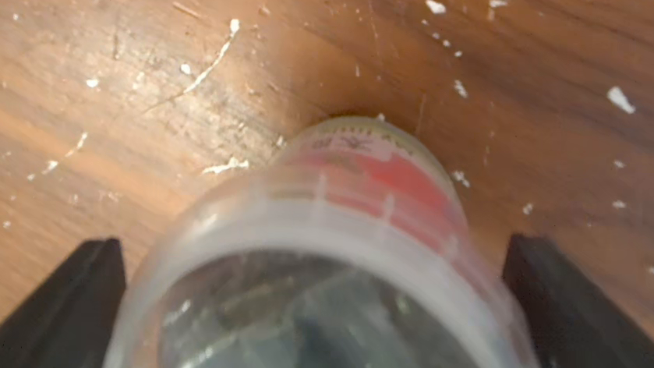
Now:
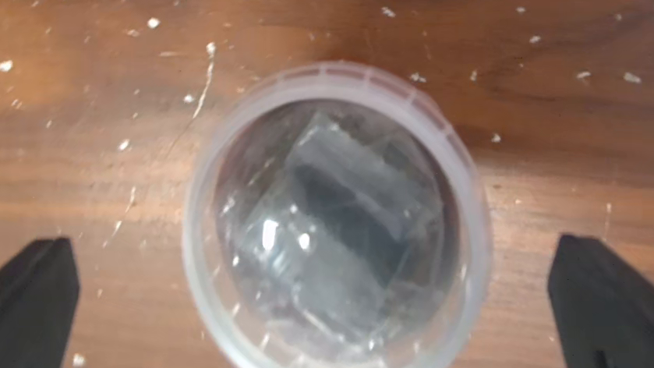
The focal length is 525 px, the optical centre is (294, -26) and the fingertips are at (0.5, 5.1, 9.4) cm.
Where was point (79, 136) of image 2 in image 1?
[46, 46]
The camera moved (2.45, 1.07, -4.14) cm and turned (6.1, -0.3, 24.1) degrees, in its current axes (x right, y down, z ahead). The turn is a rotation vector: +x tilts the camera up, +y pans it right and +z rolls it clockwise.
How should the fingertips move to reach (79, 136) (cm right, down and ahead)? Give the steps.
In image 1: (46, 46)
Lens distortion: small, but non-square pixels can throw off triangulation
Depth by eye ~ 20.4 cm
Right of the camera ~ -8.4 cm
Down from the camera ~ 5.9 cm
Offset = (right, down, depth) - fingertips = (-8.4, 5.9, 20.4) - (0.5, 5.1, 9.4) = (-8.9, 0.8, 11.0) cm
Would closing now pinch that exact spot? no
